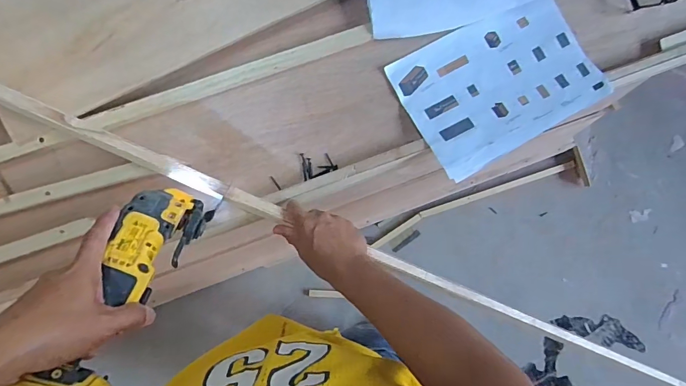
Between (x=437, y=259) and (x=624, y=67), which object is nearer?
(x=624, y=67)

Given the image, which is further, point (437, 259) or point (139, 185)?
point (437, 259)

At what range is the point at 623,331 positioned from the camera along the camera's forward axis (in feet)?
4.072

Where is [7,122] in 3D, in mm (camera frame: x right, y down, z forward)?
(-469, -99, 595)

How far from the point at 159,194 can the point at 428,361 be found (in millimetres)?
371

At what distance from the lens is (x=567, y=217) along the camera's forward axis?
132.8 centimetres

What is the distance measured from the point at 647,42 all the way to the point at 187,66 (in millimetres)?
729

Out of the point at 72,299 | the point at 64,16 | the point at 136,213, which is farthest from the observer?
the point at 64,16

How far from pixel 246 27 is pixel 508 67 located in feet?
1.342

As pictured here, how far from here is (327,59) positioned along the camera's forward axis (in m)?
0.623

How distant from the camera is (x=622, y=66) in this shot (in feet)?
1.975

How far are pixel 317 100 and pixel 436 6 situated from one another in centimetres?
23.3

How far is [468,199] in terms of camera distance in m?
1.369

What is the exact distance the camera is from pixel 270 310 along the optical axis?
4.412 feet

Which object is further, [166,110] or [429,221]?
[429,221]

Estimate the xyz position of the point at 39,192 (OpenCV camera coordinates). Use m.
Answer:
(-0.433, -0.001, 0.603)

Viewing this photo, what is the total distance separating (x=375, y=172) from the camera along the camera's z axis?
608 mm

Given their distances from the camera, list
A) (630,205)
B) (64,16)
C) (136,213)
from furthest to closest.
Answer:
(630,205), (64,16), (136,213)

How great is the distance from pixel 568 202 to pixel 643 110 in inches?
16.31

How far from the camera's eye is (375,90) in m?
0.624

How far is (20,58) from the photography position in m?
0.589

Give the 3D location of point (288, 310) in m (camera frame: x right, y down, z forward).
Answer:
(-0.178, 0.397, 1.353)

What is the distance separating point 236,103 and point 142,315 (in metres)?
0.334
